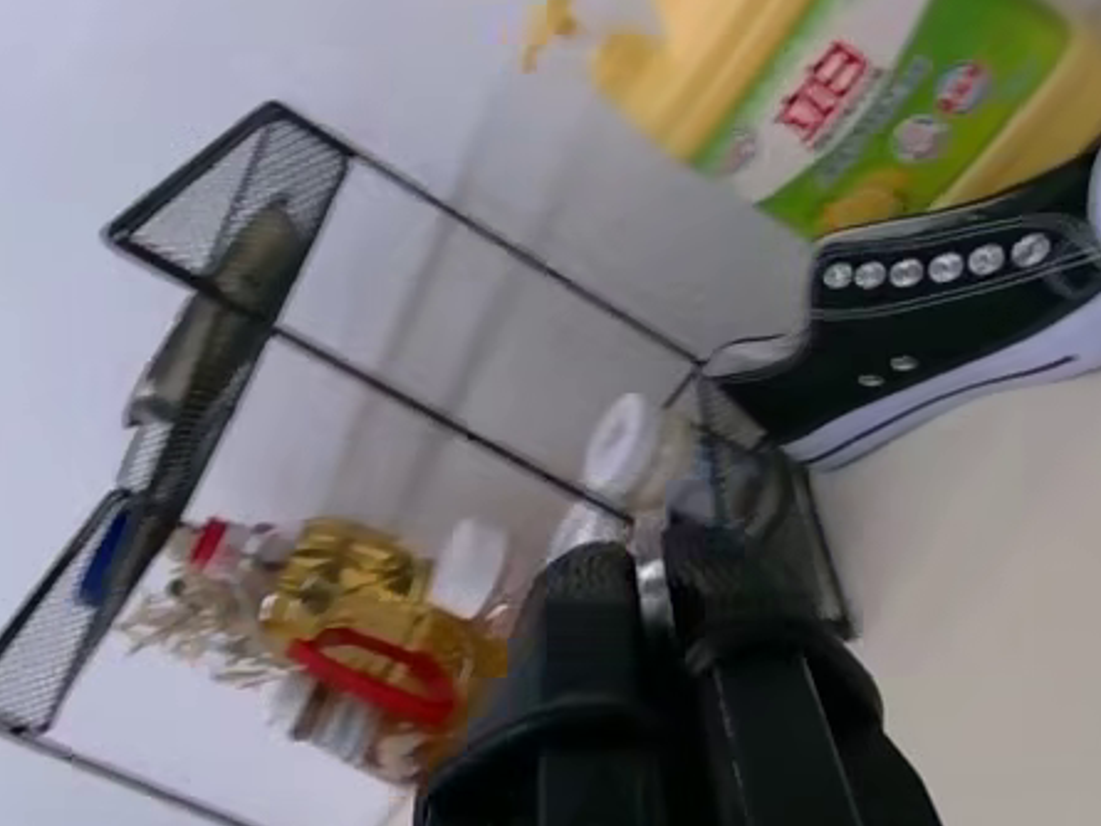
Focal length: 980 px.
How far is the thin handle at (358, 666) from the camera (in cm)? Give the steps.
Real size: about 9.8 cm
Opposite edges: (290, 643), (456, 701)
Size in pixels = sqrt((456 - 290)^2 + (701 - 643)^2) = 176 px
Depth = focal length * real size / size in pixels = 980 * 9.8 / 176 = 54.6 cm
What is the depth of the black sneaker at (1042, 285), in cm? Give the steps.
Real size: about 7.3 cm
Opposite edges: (1004, 194), (1078, 372)
Size in pixels = sqrt((1078 - 1004)^2 + (372 - 194)^2) = 193 px
Depth = focal length * real size / size in pixels = 980 * 7.3 / 193 = 37.1 cm
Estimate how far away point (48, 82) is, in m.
0.559
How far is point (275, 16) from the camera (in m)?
0.525
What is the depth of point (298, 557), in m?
0.547
